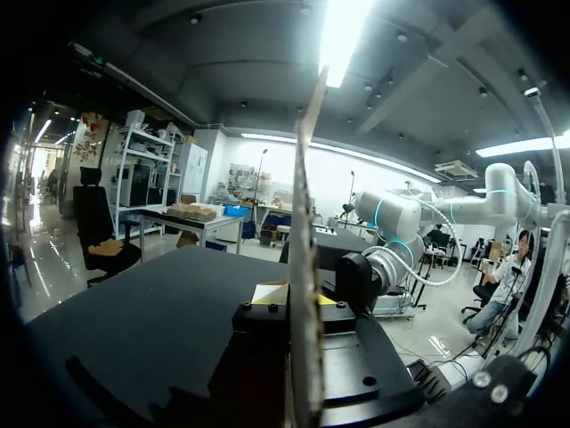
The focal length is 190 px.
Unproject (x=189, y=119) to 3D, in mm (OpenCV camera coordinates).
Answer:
(-2505, -2416, 3519)

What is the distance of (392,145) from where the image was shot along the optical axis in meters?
4.152

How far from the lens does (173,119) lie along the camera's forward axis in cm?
340.2

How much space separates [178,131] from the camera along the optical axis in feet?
9.232

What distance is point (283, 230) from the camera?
12.923ft

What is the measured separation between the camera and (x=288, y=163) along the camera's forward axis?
4.748 metres

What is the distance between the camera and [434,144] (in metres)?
3.594

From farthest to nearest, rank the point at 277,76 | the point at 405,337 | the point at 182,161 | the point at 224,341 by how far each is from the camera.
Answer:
1. the point at 182,161
2. the point at 277,76
3. the point at 405,337
4. the point at 224,341

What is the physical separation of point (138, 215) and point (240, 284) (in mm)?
2909

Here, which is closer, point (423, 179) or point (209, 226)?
point (209, 226)

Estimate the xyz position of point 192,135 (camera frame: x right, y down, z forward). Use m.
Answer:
(-2.650, -2.223, 4.056)

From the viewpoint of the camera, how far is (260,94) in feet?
11.373

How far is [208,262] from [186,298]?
247 millimetres

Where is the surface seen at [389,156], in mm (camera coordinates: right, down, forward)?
(2480, -1649, 4182)

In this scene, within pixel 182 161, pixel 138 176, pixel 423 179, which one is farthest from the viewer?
pixel 423 179

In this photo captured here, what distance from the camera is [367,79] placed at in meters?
2.354

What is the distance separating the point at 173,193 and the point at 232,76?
103.50 inches

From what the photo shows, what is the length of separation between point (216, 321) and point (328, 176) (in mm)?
4781

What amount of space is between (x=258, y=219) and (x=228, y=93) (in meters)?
3.210

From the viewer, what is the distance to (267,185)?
4.748m

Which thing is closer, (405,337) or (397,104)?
(405,337)

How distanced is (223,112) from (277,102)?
4.881ft

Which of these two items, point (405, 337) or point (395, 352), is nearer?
point (395, 352)
